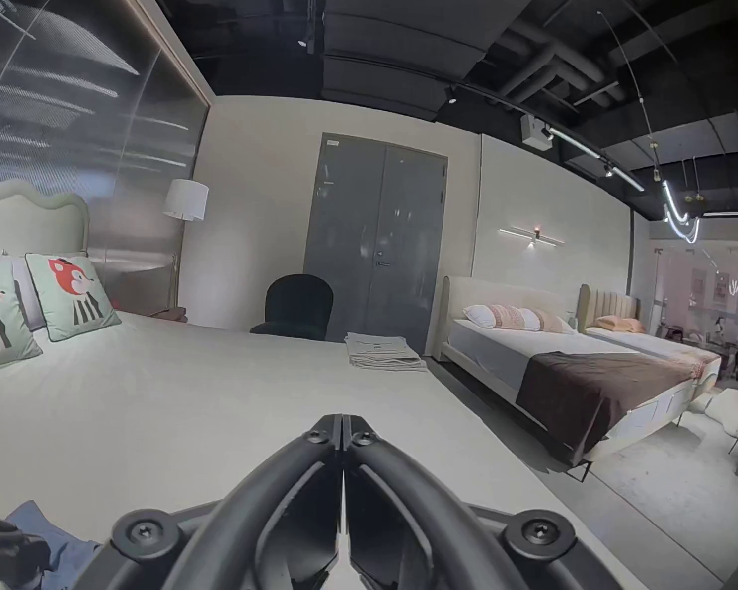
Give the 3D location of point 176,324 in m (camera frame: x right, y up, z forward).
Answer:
(-0.936, -0.147, 1.162)

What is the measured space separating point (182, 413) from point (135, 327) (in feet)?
2.61

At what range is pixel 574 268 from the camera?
342.7 cm

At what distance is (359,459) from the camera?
0.283 feet

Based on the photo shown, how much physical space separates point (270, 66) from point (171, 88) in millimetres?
1358

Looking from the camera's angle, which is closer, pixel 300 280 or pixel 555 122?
pixel 300 280

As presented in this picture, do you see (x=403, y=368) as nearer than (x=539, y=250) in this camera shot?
Yes

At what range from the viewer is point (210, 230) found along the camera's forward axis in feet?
8.36

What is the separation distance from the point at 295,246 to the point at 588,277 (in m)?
4.20

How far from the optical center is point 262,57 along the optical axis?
2.44m

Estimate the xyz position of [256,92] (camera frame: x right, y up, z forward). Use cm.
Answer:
(-124.4, 231.7, 249.9)

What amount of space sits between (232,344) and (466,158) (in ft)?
10.48

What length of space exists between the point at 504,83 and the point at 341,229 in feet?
9.06

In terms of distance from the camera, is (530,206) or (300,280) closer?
(300,280)

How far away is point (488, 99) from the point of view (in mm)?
2973

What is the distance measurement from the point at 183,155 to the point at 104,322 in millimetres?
2178

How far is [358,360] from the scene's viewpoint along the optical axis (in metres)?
1.07

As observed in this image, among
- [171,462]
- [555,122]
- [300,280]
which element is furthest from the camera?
[555,122]

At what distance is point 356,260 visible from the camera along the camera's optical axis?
291.0 centimetres

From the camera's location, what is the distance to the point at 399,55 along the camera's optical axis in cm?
184.6

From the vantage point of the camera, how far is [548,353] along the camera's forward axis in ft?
5.28

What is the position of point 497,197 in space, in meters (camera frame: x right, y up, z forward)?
(1.573, 1.175, 3.096)

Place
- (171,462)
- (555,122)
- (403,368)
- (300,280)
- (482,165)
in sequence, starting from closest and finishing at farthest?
(171,462), (403,368), (300,280), (555,122), (482,165)
